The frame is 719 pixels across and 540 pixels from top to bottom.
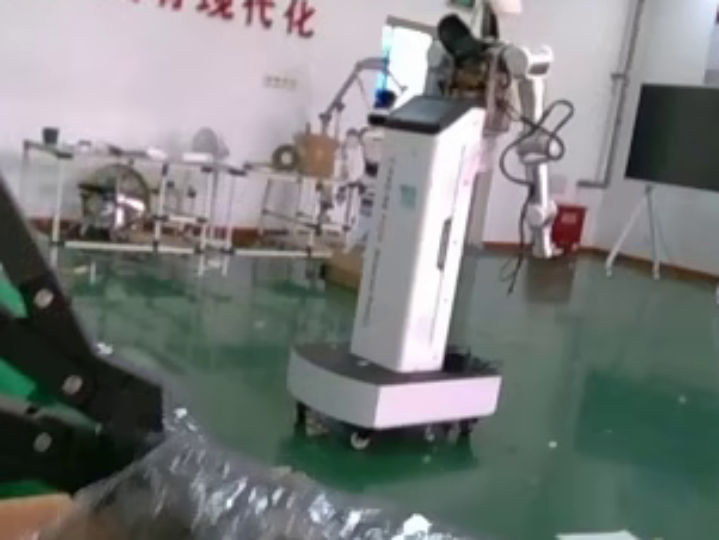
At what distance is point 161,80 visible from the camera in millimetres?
5983

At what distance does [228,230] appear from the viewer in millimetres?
6141

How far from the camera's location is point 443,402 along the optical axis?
3.20 m

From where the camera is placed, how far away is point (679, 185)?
24.212 ft

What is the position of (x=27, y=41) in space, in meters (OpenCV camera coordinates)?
(-1.966, -1.352, 5.495)

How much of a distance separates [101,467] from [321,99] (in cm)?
653.6

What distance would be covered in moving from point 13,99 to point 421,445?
356.5 centimetres

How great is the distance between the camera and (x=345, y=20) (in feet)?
21.79

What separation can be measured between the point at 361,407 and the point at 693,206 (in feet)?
17.26

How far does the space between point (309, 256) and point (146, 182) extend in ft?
3.74

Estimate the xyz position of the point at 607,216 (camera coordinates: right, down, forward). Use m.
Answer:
(2.083, -0.450, 7.944)

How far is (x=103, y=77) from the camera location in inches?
227.18

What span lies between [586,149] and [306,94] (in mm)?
2704

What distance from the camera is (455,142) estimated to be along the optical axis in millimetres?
3041

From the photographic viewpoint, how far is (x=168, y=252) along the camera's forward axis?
5743mm

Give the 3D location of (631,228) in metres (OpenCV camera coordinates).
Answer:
(2.240, -0.343, 7.793)

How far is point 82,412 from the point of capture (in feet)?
0.71
